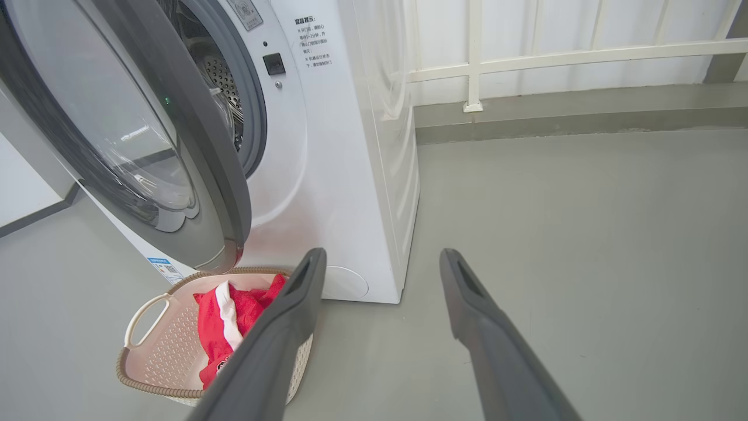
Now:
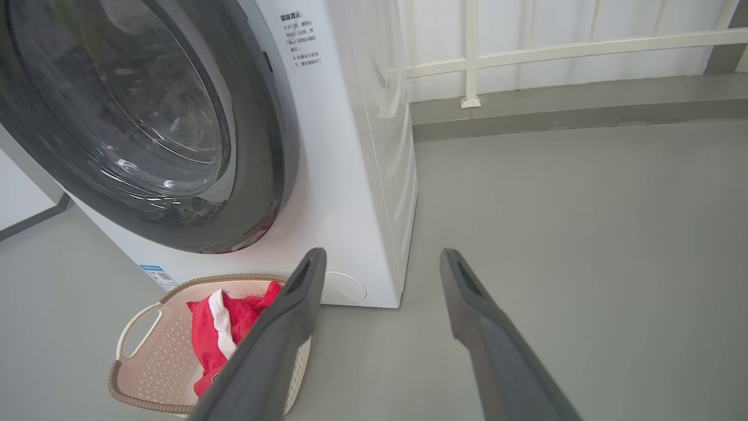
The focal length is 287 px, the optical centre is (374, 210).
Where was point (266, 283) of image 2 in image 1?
[271, 276]
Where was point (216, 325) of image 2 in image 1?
[222, 315]
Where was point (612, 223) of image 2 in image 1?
[609, 226]
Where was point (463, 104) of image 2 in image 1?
[465, 108]
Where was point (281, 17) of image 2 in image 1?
[296, 21]
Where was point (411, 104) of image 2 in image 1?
[415, 107]
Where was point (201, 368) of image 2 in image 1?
[206, 357]
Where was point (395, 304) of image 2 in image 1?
[396, 300]
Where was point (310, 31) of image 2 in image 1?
[322, 35]
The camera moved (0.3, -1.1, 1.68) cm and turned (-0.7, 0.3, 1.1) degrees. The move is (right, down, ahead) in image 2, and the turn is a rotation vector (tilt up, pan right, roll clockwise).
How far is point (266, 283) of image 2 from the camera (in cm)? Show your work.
Same point in image 1: (271, 276)
Lens distortion: small
Without the rotation = (271, 276) rotated by (0.7, -0.3, -1.1) degrees = (271, 274)
Disparity in y = 274 - 283 = -9 px, too small to triangulate
Depth by eye ≈ 50.2 cm
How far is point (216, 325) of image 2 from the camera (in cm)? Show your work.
Same point in image 1: (222, 315)
Lens distortion: small
Without the rotation = (222, 315) rotated by (0.7, -0.3, -1.1) degrees = (223, 314)
Disparity in y = 314 - 325 = -11 px
Pixels from centre = 314 - 210 = 104 px
Depth = (focal length × move down - pixels from centre × move ahead) / disparity = (287 × (-1.1) - 104 × 1.68) / (-11) = (-315.7 - 174.72) / (-11) = -490.42 / (-11) = 44.6 cm
